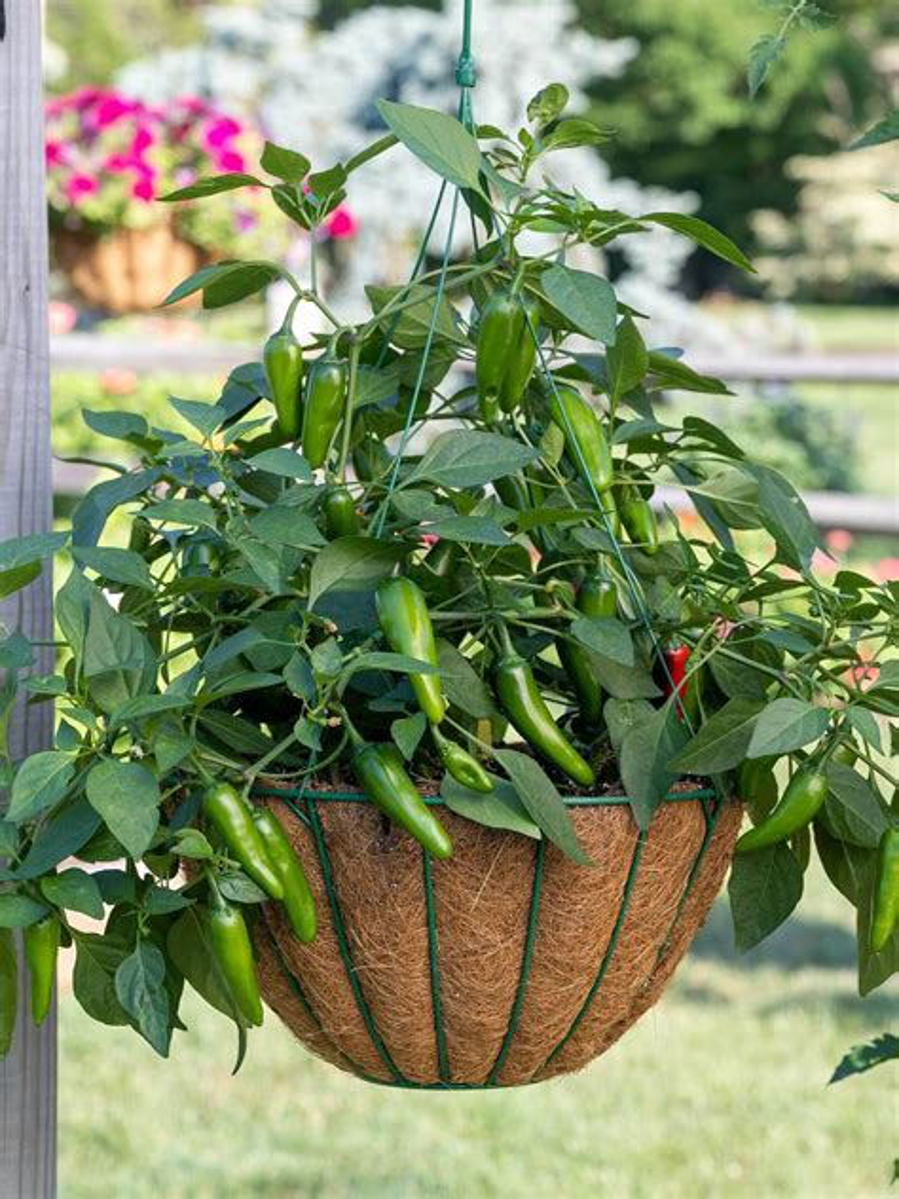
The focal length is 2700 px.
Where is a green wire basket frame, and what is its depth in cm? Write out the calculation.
Pixel: (433, 934)
Endpoints: (285, 976), (695, 881)
Size in pixels = sqrt((695 - 285)^2 + (976 - 881)^2) = 421 px
Physical size ≈ 24.4 cm
Depth = focal length * physical size / size in pixels = 2700 * 24.4 / 421 = 156.5 cm
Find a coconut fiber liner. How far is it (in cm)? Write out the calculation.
Pixel: (486, 938)
Endpoints: (262, 976), (714, 896)
Size in pixels = sqrt((714 - 262)^2 + (976 - 896)^2) = 459 px
Physical size ≈ 27.4 cm
Depth = focal length * physical size / size in pixels = 2700 * 27.4 / 459 = 161.2 cm
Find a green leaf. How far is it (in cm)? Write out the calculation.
Pixel: (471, 460)
Endpoints: (414, 467), (539, 452)
Size in pixels = sqrt((539 - 414)^2 + (467 - 452)^2) = 126 px
Physical size ≈ 7.3 cm
Depth = focal length * physical size / size in pixels = 2700 * 7.3 / 126 = 156.4 cm
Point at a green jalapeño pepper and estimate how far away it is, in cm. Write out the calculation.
Pixel: (535, 714)
Endpoints: (501, 627), (583, 786)
Size in pixels = sqrt((583 - 501)^2 + (786 - 627)^2) = 179 px
Physical size ≈ 10.3 cm
Depth = focal length * physical size / size in pixels = 2700 * 10.3 / 179 = 155.4 cm
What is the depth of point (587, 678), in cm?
161.7
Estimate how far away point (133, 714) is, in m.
1.483
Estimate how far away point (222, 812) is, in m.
1.497
